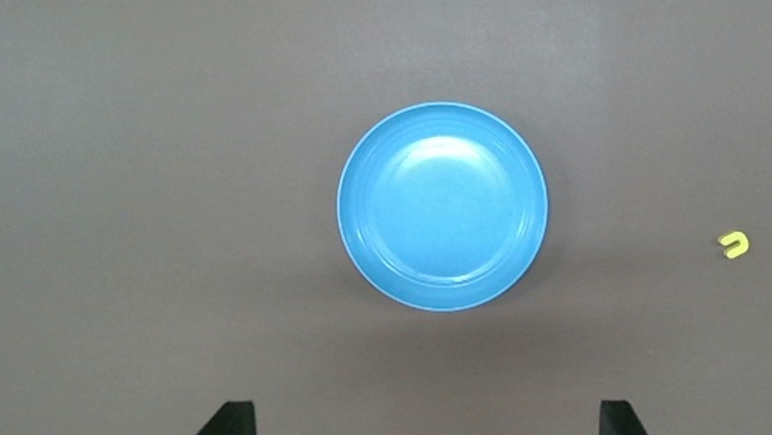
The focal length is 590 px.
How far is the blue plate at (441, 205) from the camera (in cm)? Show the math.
True size ≈ 19.9 cm
Opposite edges: (337, 206), (548, 206)
Size in pixels = 548 - 337 = 211 px
Depth = focal length × true size / size in pixels = 590 × 19.9 / 211 = 55.6 cm
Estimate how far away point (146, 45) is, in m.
0.563
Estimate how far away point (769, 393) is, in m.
0.583
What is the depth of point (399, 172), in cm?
56.5
